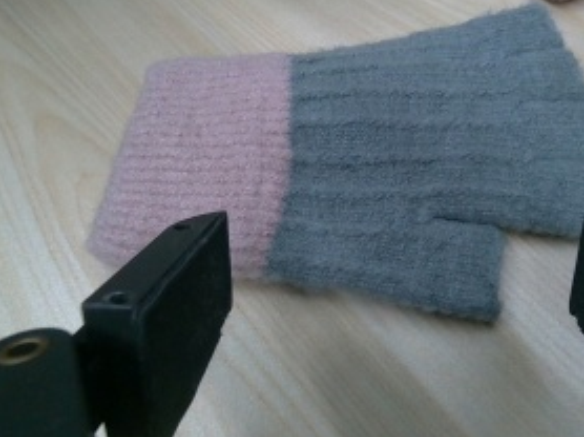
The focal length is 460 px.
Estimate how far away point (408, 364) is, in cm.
12.3
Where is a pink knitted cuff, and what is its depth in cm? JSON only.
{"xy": [213, 103], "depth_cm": 15.2}
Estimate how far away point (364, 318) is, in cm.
13.0
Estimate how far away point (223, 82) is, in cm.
15.5
